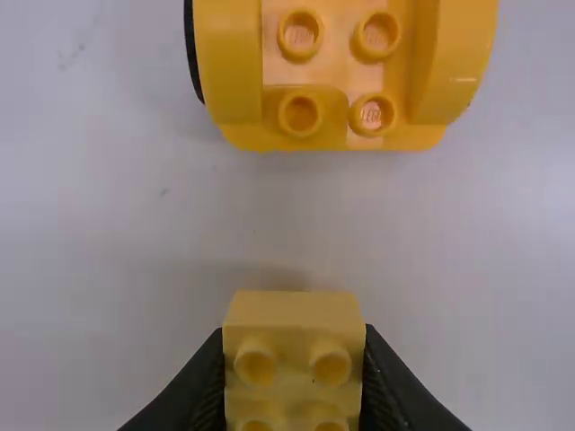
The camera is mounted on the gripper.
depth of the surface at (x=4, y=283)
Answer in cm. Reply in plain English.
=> Its depth is about 10.3 centimeters.
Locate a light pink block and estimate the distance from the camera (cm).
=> I can't find the light pink block in this picture.
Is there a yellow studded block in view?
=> yes
